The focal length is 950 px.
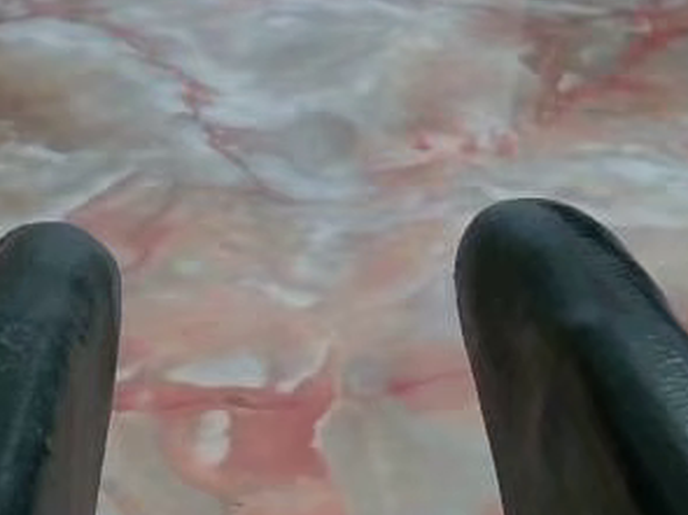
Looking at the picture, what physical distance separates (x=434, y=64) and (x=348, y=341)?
29.2cm

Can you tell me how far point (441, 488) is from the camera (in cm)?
28.3

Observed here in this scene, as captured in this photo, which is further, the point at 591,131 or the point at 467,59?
the point at 467,59

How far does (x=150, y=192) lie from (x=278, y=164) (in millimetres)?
67

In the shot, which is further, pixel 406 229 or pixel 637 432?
pixel 406 229

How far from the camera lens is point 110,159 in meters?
0.455

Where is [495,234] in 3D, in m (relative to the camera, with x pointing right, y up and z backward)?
(0.016, 0.003, -0.107)

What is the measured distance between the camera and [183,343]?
1.091 ft

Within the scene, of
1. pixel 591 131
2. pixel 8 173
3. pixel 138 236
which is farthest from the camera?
pixel 591 131

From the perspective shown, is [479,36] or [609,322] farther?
[479,36]

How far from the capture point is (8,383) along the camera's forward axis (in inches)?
2.69

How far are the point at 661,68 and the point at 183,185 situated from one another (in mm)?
318

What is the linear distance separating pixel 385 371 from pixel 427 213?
0.114 m

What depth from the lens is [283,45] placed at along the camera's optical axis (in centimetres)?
60.7

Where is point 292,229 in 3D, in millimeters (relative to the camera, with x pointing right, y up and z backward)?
(-23, 12, -403)

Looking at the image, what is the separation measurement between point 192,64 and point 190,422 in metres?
0.328

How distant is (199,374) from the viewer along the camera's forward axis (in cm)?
31.8

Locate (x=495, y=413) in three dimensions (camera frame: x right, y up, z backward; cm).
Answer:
(1.6, -1.6, -10.3)

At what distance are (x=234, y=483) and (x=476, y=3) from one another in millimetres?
506

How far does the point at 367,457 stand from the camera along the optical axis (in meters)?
0.291

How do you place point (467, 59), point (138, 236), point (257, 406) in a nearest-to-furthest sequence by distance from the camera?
point (257, 406)
point (138, 236)
point (467, 59)

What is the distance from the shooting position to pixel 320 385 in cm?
31.8

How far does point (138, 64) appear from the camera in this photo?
572mm
